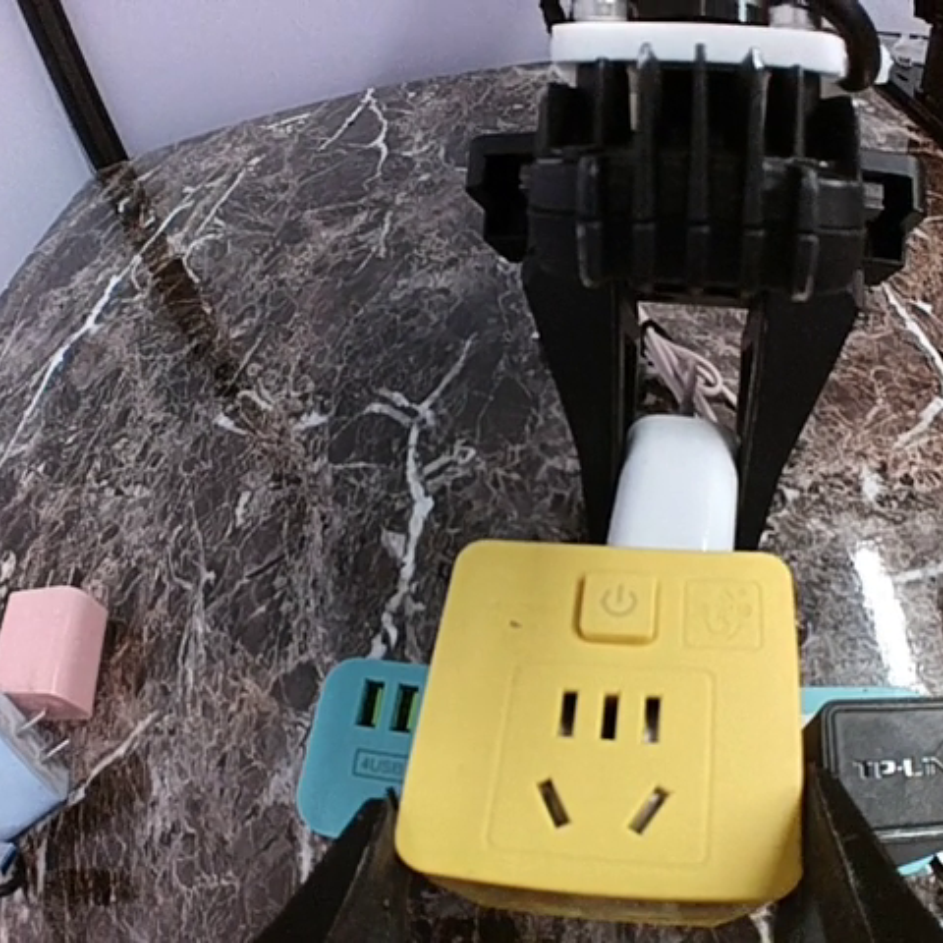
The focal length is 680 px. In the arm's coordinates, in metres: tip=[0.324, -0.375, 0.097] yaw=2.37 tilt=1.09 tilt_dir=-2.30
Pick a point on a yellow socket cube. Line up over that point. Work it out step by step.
Yellow socket cube: at (602, 737)
Where the gripper would land: (562, 831)
Gap right in the picture ≈ 0.007 m
Gap up in the picture ≈ 0.013 m
Picture right, in the arm's axes = (cos(yaw), sin(yaw)) = (cos(2.37), sin(2.37)) = (-0.717, 0.697)
Picture up, in the arm's axes = (-sin(yaw), cos(yaw)) = (-0.697, -0.717)
Move = gap right * picture right + gap up * picture up = 0.007 * (-0.717, 0.697) + 0.013 * (-0.697, -0.717) = (-0.014, -0.004) m
Target = tip + move = (0.324, -0.375) + (-0.014, -0.004) = (0.310, -0.379) m
Distance to move = sqrt((-0.014)^2 + (-0.004)^2) = 0.015 m
Already lined up (within 0.02 m)? 0.015 < 0.02, so yes
